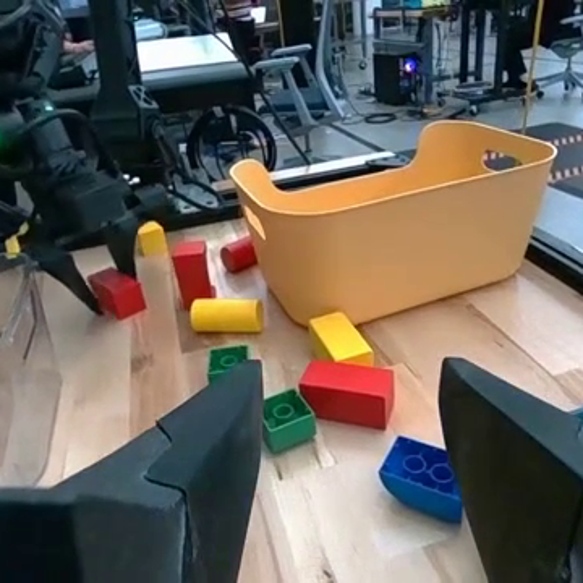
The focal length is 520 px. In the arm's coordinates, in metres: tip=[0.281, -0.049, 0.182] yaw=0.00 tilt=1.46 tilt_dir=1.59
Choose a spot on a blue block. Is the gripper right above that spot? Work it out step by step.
Blue block: pixel (417, 476)
Going straight down, the gripper lands: below the picture
Error right in the picture ≈ 0.038 m
Error up in the picture ≈ 0.125 m
Picture right, in the arm's axes = (cos(yaw), sin(yaw)) = (cos(0.00), sin(0.00)) = (1.000, 0.000)
Picture up, in the arm's axes = (-sin(yaw), cos(yaw)) = (0.000, 1.000)
Move = error right × picture right + error up × picture up = 0.038 × (1.000, 0.000) + 0.125 × (0.000, 1.000) = (0.038, 0.125) m
Target = tip + move = (0.281, -0.049) + (0.038, 0.125) = (0.319, 0.076) m
Length of the move = √(0.038² + 0.125²) = 0.131 m
Lined up (within 0.02 m)? 0.131 ≥ 0.02, so no
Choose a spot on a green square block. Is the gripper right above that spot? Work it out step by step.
Green square block: pixel (287, 412)
Going straight down, the gripper lands: below the picture
Error right in the picture ≈ -0.037 m
Error up in the picture ≈ 0.188 m
Picture right, in the arm's axes = (cos(yaw), sin(yaw)) = (cos(0.00), sin(0.00)) = (1.000, 0.000)
Picture up, in the arm's axes = (-sin(yaw), cos(yaw)) = (0.000, 1.000)
Move = error right × picture right + error up × picture up = -0.037 × (1.000, 0.000) + 0.188 × (0.000, 1.000) = (-0.037, 0.188) m
Target = tip + move = (0.281, -0.049) + (-0.037, 0.188) = (0.244, 0.139) m
Length of the move = √((-0.037)² + 0.188²) = 0.192 m
Lined up (within 0.02 m)? 0.192 ≥ 0.02, so no
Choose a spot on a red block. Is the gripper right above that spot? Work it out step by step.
Red block: pixel (345, 389)
Going straight down, the gripper lands: below the picture
Error right in the picture ≈ 0.003 m
Error up in the picture ≈ 0.191 m
Picture right, in the arm's axes = (cos(yaw), sin(yaw)) = (cos(0.00), sin(0.00)) = (1.000, 0.000)
Picture up, in the arm's axes = (-sin(yaw), cos(yaw)) = (0.000, 1.000)
Move = error right × picture right + error up × picture up = 0.003 × (1.000, 0.000) + 0.191 × (0.000, 1.000) = (0.003, 0.191) m
Target = tip + move = (0.281, -0.049) + (0.003, 0.191) = (0.284, 0.142) m
Length of the move = √(0.003² + 0.191²) = 0.191 m
Lined up (within 0.02 m)? 0.191 ≥ 0.02, so no
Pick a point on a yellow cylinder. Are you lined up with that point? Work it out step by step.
Yellow cylinder: pixel (216, 314)
Going straight down, the gripper lands: below the picture
Error right in the picture ≈ -0.101 m
Error up in the picture ≈ 0.309 m
Picture right, in the arm's axes = (cos(yaw), sin(yaw)) = (cos(0.00), sin(0.00)) = (1.000, 0.000)
Picture up, in the arm's axes = (-sin(yaw), cos(yaw)) = (0.000, 1.000)
Move = error right × picture right + error up × picture up = -0.101 × (1.000, 0.000) + 0.309 × (0.000, 1.000) = (-0.101, 0.309) m
Target = tip + move = (0.281, -0.049) + (-0.101, 0.309) = (0.180, 0.260) m
Length of the move = √((-0.101)² + 0.309²) = 0.325 m
Lined up (within 0.02 m)? 0.325 ≥ 0.02, so no
